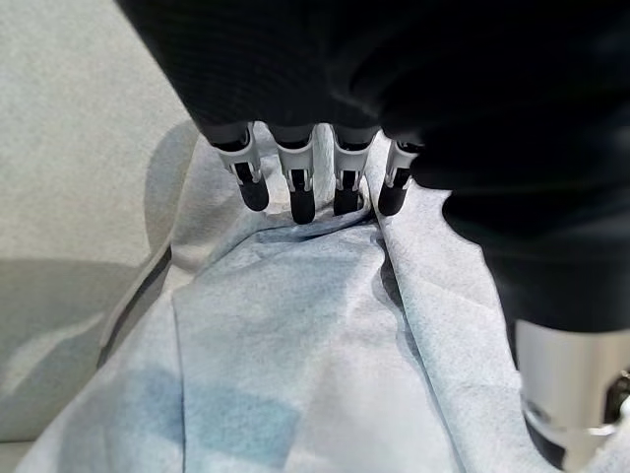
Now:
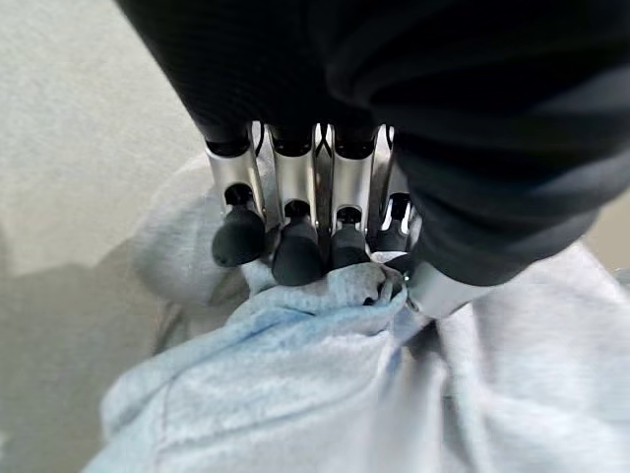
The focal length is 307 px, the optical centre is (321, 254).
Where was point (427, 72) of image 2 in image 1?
on the gripper
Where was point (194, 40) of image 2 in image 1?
on the gripper
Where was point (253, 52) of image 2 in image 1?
on the gripper
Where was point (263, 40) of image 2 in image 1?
on the gripper
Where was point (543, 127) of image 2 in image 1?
on the gripper
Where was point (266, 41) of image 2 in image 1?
on the gripper
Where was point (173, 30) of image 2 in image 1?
on the gripper
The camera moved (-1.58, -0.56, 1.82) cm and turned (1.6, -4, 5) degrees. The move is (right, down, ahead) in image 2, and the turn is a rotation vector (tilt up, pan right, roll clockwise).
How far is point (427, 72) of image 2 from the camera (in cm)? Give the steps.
In image 1: it moves with the camera, so can't triangulate
Depth by eye ≈ 4.9 cm
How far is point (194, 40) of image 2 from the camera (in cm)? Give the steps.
In image 1: it moves with the camera, so can't triangulate
Depth by eye ≈ 5.7 cm
